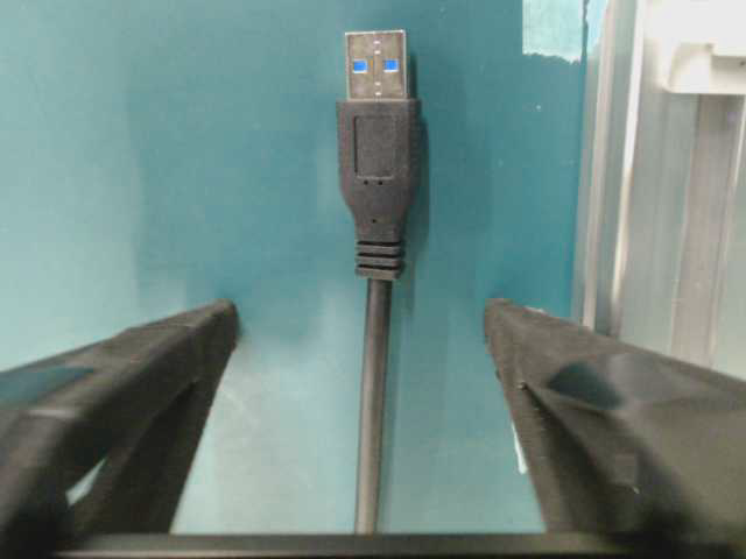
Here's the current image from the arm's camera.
So how long's the plug at (379, 117)? No need to be exact. Reply in plain English.
In the real world, the longest dimension of the plug at (379, 117) is about 5 cm.
The plug at (379, 117) — depth? No need to be exact. Reply in plain English.
The plug at (379, 117) has a depth from the camera of 14 cm.
Does a 4 cm opening suffice to grasp the plug at (379, 117) across its width? (yes/no)
Yes.
